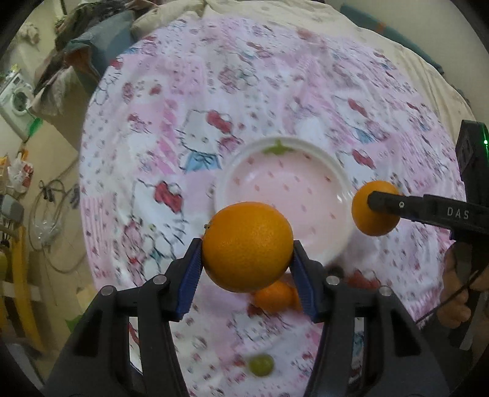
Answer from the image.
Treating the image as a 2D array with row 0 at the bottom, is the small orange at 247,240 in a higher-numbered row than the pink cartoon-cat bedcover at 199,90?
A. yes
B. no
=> B. no
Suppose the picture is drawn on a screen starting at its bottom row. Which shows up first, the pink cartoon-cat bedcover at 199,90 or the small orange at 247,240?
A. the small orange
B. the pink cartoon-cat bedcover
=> A. the small orange
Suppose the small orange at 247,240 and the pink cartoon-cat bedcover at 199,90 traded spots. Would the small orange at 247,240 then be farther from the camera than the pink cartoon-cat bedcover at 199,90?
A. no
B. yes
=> B. yes
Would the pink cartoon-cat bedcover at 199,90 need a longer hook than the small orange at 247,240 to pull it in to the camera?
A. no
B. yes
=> B. yes
